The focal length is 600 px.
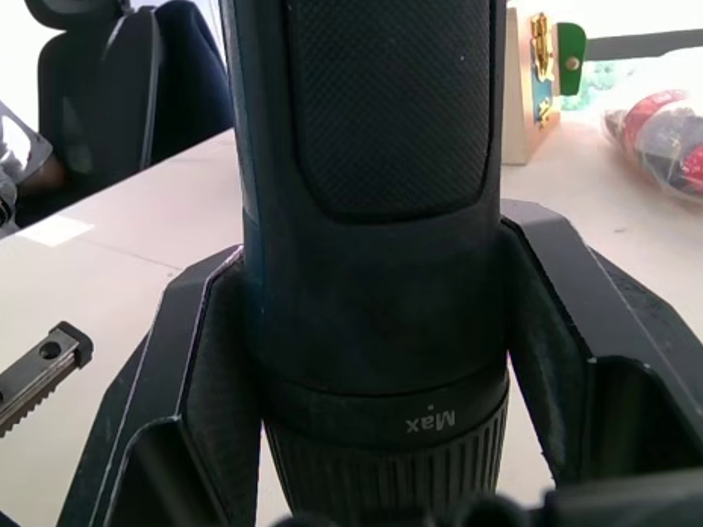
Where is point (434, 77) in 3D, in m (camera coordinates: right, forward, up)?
(0.009, 0.064, 0.020)

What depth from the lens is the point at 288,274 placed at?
73 millimetres

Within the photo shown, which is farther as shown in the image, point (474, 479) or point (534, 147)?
point (534, 147)

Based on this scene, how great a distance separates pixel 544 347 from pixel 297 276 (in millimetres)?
30

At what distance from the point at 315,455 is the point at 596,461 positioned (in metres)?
0.036

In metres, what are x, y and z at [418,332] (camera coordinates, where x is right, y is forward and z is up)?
(0.008, 0.075, -0.008)

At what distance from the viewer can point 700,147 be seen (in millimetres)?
394

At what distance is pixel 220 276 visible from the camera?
3.25 inches

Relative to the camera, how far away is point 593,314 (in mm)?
65

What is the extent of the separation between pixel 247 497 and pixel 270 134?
0.045 metres

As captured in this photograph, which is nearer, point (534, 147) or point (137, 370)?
point (137, 370)

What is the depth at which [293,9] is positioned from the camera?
2.37 inches

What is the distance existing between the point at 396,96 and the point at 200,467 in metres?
0.045

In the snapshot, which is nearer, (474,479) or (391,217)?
(391,217)

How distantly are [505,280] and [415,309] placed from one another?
1.5 cm

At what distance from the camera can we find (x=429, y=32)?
6.2 cm

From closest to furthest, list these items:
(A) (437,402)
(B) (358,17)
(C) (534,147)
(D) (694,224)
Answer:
(B) (358,17) → (A) (437,402) → (D) (694,224) → (C) (534,147)

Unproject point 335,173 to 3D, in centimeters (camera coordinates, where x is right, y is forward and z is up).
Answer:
(-0.2, 6.6, 1.0)

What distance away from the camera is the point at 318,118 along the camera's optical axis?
2.53 inches

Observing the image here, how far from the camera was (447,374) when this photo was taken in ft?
0.260

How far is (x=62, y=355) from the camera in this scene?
0.167 metres

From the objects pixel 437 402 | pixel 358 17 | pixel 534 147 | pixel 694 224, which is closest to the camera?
pixel 358 17

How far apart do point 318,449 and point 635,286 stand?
4.5 cm
